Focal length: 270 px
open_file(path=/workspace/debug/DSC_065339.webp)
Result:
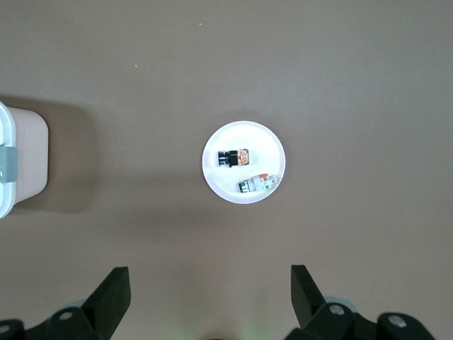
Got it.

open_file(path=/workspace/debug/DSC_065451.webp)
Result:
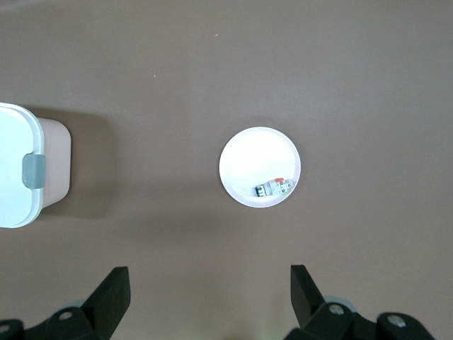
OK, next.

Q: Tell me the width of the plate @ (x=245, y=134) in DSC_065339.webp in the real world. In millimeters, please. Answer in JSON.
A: {"estimate_mm": 187}
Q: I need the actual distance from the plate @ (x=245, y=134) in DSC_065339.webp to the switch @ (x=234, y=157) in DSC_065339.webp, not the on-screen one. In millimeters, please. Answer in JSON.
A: {"estimate_mm": 57}
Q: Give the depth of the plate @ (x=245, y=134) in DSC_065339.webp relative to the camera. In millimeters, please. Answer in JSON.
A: {"estimate_mm": 614}
